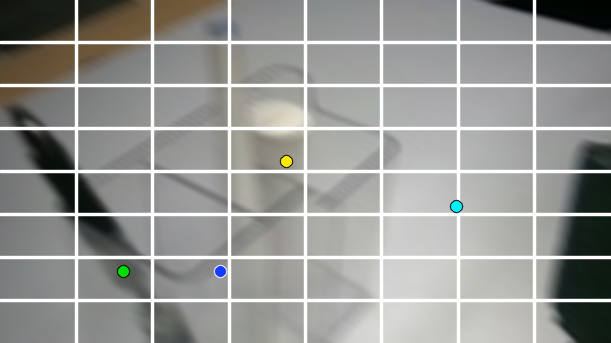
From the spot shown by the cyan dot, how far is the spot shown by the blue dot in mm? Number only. 220
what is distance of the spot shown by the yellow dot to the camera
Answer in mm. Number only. 318
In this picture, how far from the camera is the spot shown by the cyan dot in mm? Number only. 421
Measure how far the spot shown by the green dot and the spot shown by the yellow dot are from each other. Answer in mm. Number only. 103
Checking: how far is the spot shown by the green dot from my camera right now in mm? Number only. 236
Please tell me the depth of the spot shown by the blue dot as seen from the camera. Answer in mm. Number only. 228
